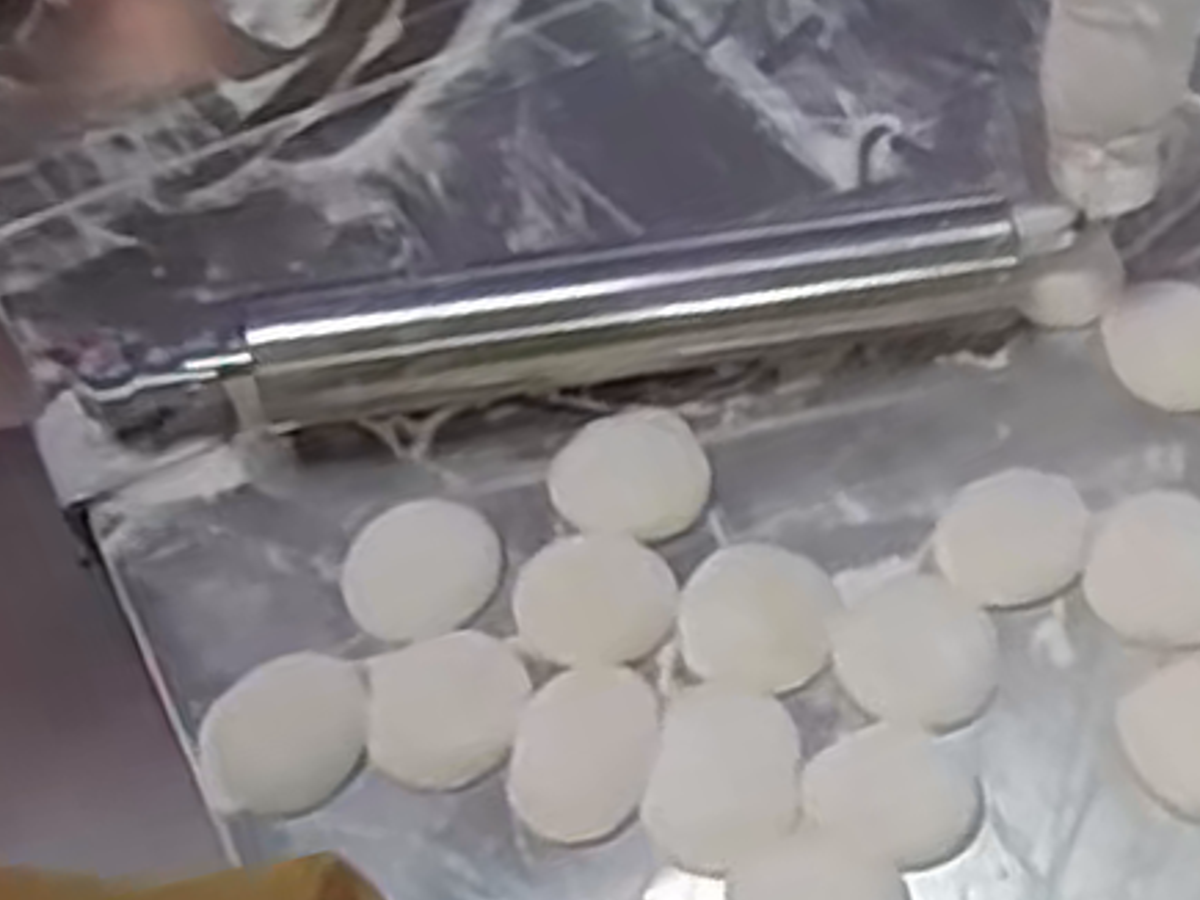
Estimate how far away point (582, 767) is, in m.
0.46
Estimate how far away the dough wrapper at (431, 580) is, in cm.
49.3
